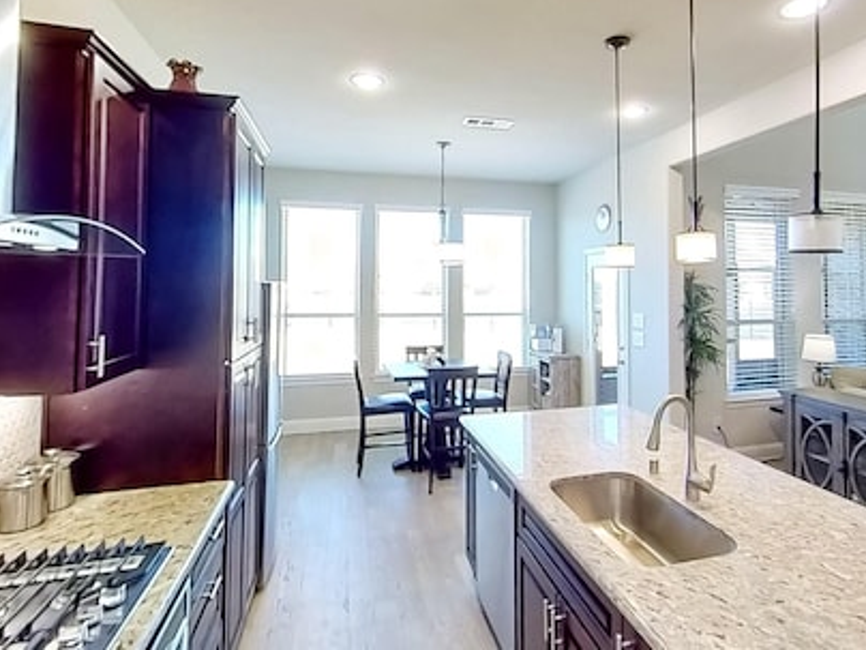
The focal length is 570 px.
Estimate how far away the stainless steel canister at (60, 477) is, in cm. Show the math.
Edges: (58, 448), (64, 509)
Actual span ≈ 20.4 cm
Span in the image = √((64 - 58)² + (509 - 448)²) = 61 px
Depth = focal length · actual span / span in the image = 570 · 20.4 / 61 = 190.6 cm
